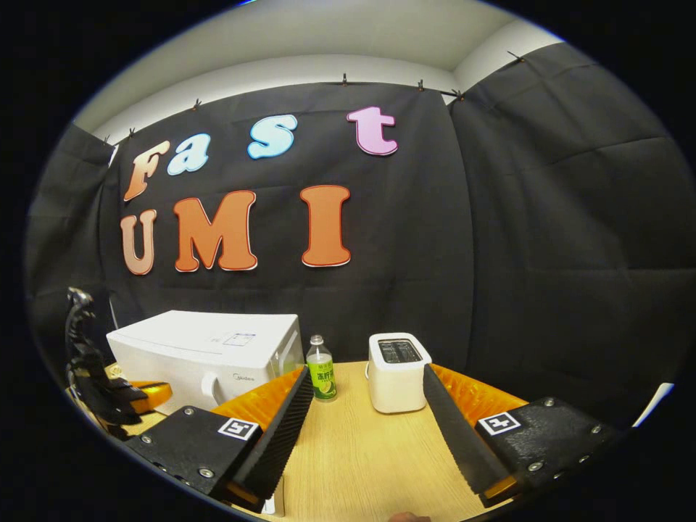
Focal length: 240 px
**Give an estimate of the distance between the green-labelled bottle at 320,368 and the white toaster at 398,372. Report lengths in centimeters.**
17.8 centimeters

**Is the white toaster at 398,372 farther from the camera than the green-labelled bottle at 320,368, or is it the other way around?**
the green-labelled bottle

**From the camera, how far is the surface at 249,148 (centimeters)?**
71.0 centimeters

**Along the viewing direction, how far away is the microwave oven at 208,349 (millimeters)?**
310 millimeters

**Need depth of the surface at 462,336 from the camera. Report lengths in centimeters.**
76.5 centimeters

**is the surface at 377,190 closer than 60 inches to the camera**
yes

